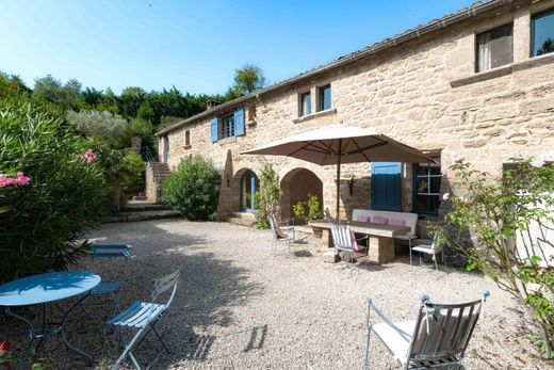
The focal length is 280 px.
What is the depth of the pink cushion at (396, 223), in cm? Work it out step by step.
Edges: (388, 221), (405, 223)
Physical span ~ 37.6 cm
Span in the image = sqrt((405 - 388)**2 + (223 - 221)**2) = 17 px
Depth = focal length * physical span / span in the image = 280 * 37.6 / 17 = 619.3 cm
